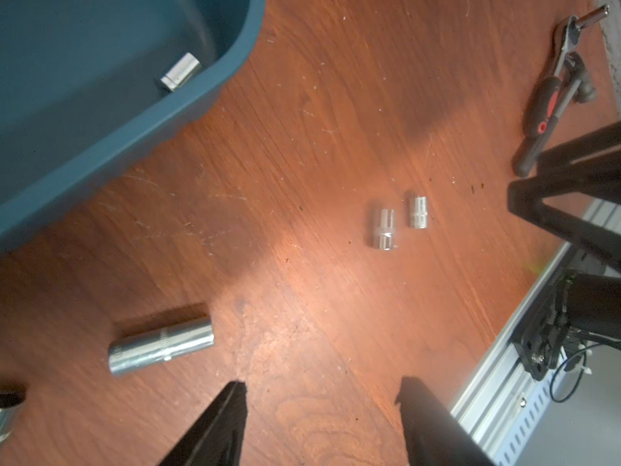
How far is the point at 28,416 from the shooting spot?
0.135 metres

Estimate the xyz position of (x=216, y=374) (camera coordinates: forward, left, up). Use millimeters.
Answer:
(165, 58, -83)

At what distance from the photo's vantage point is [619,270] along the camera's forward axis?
0.313ft

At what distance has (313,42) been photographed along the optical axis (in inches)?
7.09

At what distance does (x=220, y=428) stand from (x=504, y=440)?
0.349 metres

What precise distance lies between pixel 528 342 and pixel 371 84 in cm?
30.6

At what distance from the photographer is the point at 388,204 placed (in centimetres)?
20.8

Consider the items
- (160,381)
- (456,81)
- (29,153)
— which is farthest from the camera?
(456,81)

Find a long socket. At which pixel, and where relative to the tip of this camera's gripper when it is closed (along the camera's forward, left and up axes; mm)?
[160,345], offset (46, 84, -3)

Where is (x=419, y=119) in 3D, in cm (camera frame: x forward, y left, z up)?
(21.7, -9.3, 9.1)

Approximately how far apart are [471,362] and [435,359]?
5.4cm

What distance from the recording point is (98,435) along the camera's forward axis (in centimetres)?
14.5

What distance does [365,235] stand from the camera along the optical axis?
0.202 m

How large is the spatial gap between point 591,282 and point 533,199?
0.262m

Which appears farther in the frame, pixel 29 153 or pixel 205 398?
pixel 205 398

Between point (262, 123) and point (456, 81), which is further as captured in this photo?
point (456, 81)

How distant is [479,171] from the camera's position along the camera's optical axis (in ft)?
0.814

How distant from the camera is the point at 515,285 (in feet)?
0.910
